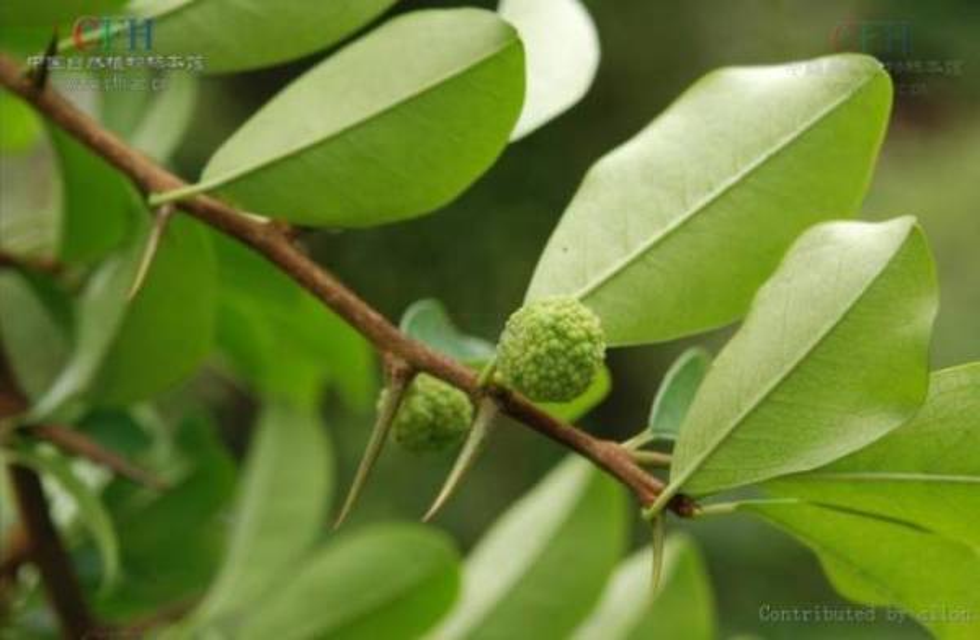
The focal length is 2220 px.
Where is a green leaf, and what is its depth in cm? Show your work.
Position in the image: (714, 201)
Edges: (528, 299), (884, 71)
Span in pixels = √((884 − 528)² + (299 − 71)²) = 423 px
Actual span ≈ 3.6 cm
Depth = focal length × actual span / span in pixels = 2220 × 3.6 / 423 = 18.9 cm
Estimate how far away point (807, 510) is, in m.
0.18
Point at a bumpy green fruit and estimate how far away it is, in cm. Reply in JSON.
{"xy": [551, 350], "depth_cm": 17.4}
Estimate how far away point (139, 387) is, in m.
0.23
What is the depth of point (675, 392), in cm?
19.7
